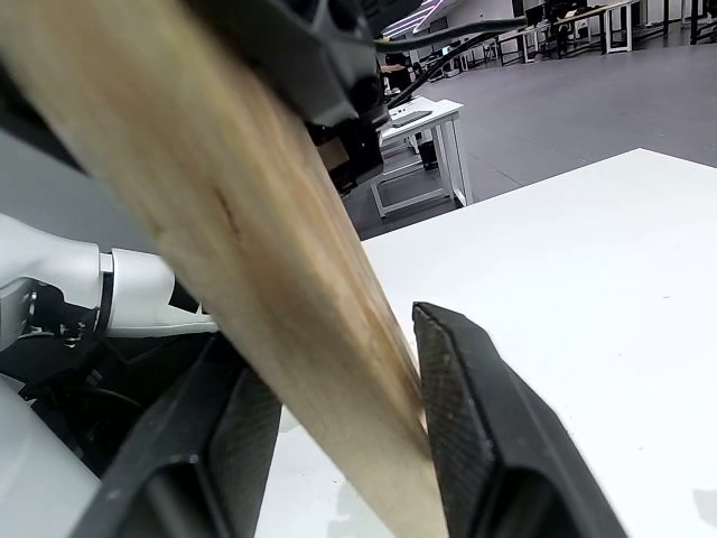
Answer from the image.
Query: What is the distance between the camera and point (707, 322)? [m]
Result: 0.312
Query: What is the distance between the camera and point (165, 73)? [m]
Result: 0.072
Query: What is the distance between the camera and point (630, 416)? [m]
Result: 0.268
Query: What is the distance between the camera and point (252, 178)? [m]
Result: 0.075
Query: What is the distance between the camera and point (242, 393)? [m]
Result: 0.065
